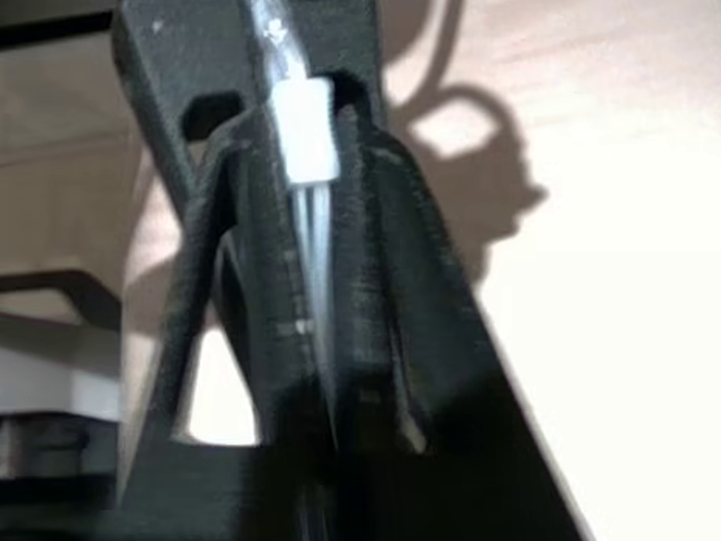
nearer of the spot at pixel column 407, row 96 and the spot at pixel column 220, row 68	spot at pixel column 220, row 68
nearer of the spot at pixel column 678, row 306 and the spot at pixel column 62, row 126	spot at pixel column 678, row 306
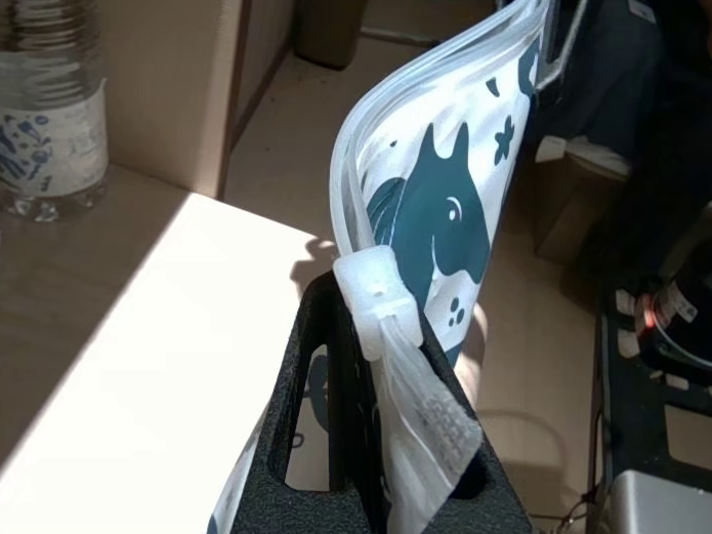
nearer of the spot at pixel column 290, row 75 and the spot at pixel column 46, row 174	spot at pixel column 46, row 174
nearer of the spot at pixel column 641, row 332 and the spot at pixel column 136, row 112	spot at pixel column 136, row 112
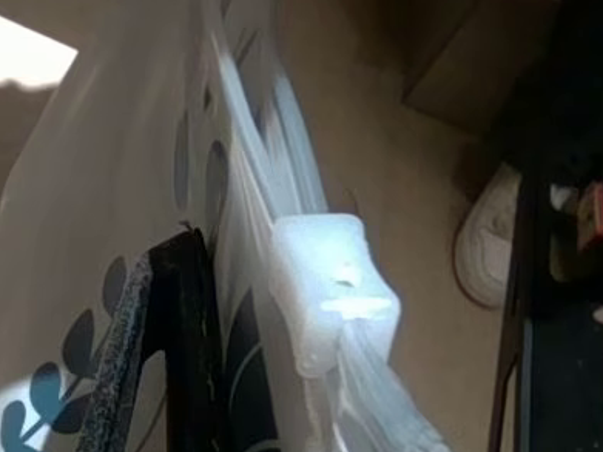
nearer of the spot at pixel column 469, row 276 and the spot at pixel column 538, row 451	spot at pixel column 538, row 451
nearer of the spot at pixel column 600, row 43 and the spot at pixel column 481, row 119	spot at pixel column 600, row 43
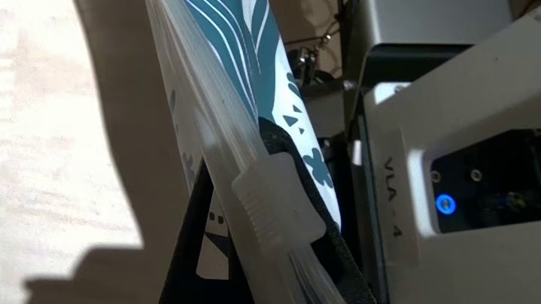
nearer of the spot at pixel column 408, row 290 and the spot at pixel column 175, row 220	spot at pixel column 175, row 220
